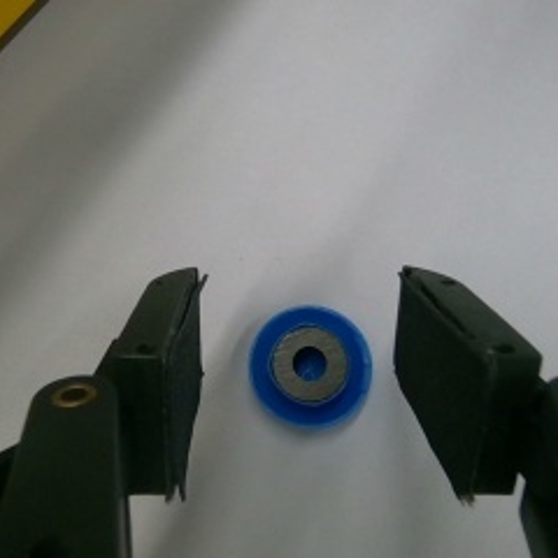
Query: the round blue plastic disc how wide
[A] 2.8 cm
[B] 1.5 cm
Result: [A] 2.8 cm
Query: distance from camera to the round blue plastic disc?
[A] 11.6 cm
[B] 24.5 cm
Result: [A] 11.6 cm
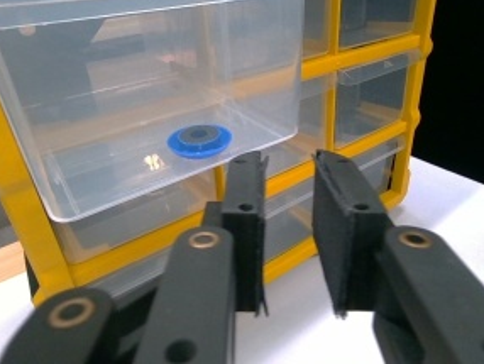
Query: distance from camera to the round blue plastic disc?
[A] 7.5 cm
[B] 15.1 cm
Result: [B] 15.1 cm
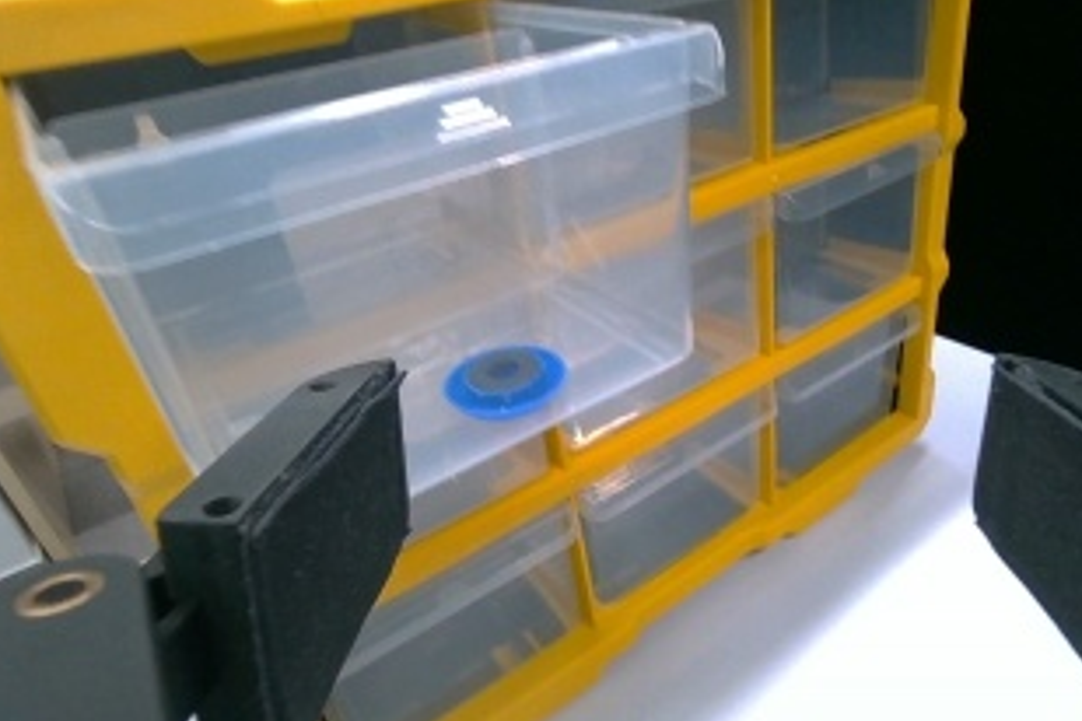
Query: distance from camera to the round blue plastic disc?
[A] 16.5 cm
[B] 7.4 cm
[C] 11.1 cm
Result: [A] 16.5 cm
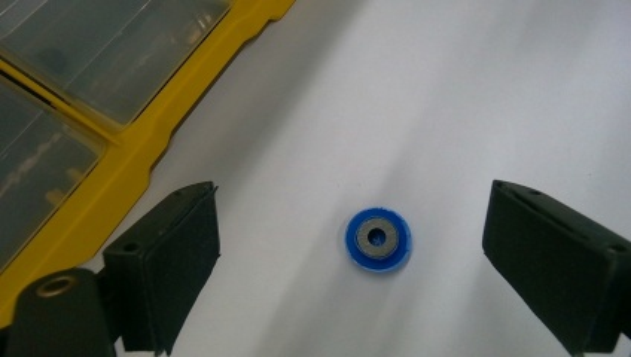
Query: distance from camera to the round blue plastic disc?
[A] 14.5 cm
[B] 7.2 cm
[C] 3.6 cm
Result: [A] 14.5 cm
